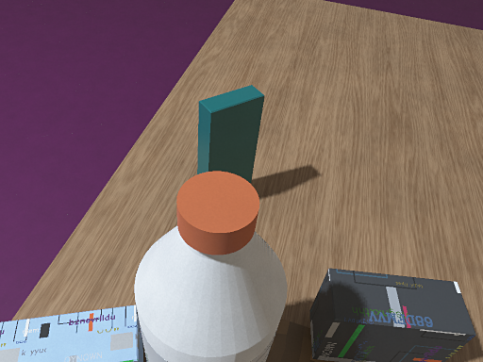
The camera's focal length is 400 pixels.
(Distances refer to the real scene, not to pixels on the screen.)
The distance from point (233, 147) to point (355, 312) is 6.3 inches.
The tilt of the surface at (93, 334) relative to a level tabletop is 0 degrees.
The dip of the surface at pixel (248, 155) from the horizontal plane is 90 degrees.
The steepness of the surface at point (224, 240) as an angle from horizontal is 90 degrees.
